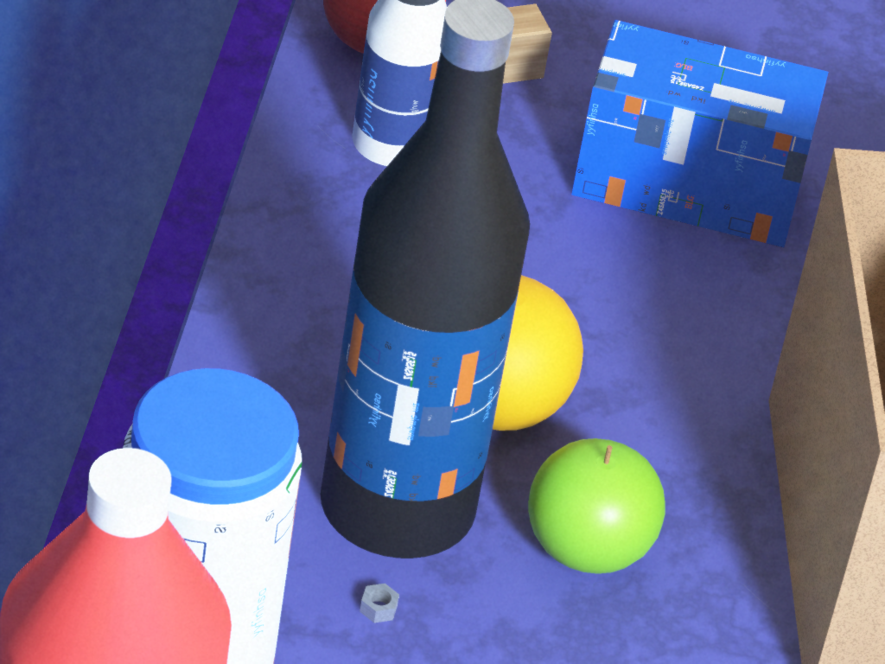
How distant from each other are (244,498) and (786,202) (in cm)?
46.2

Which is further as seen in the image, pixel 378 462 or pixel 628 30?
pixel 628 30

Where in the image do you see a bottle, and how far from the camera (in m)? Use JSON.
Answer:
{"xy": [430, 310], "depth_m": 1.685}

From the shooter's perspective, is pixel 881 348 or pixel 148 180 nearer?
pixel 881 348

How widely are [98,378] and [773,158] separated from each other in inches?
37.42

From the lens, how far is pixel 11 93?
2161 millimetres

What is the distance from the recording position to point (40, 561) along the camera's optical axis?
142.2 centimetres

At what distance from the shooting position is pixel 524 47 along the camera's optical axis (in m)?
2.04

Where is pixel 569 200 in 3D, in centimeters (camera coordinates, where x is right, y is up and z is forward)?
(6.7, 7.0, 199.7)

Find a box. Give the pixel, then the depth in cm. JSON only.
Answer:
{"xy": [698, 132], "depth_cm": 195.2}

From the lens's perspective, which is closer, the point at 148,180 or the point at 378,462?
the point at 378,462

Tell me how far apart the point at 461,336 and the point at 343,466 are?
0.11 metres

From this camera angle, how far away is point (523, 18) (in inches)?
80.59

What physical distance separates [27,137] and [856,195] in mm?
629

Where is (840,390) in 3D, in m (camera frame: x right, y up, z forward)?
(0.183, -0.027, 1.737)

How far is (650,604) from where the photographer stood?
1.80 metres

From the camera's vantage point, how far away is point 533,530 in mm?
1793

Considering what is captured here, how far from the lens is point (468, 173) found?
165.4 centimetres

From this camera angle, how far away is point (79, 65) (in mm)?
2385
